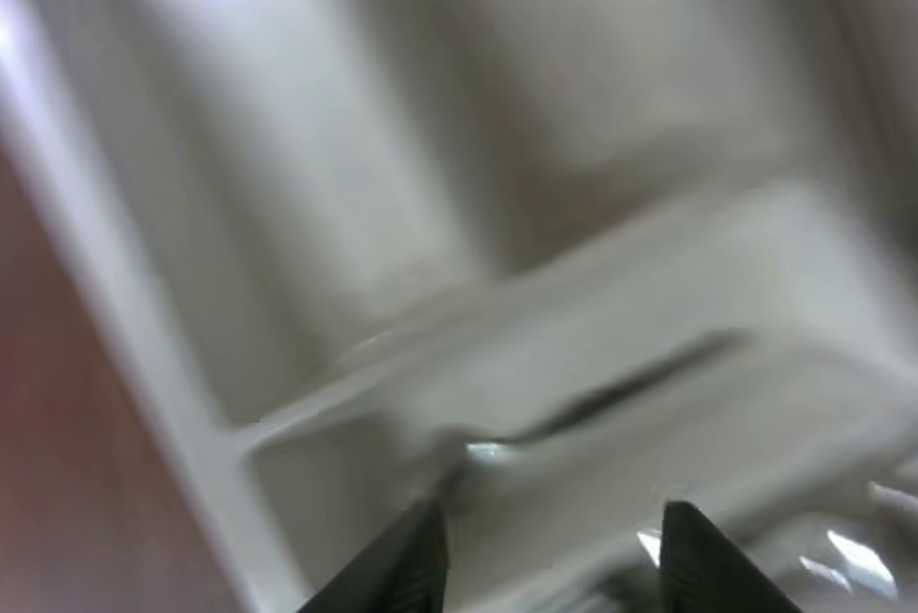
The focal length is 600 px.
Moving straight along its axis, the tool tip reaches the level of the white dividers at x=516, y=377 after 4.9 inches.
To line the gripper up with the white dividers at x=516, y=377, it needs to move 0.5 inches left.
